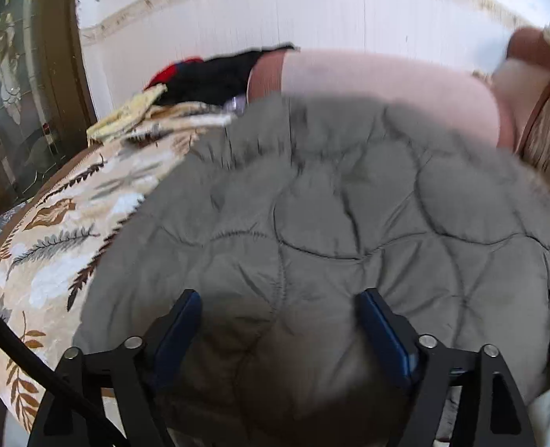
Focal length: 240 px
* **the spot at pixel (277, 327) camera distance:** 10.1 cm
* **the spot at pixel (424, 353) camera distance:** 5.9 cm
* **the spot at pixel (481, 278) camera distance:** 9.3 cm
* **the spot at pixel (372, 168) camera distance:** 15.4 cm
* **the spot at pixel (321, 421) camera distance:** 7.1 cm
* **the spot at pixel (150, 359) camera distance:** 6.1 cm
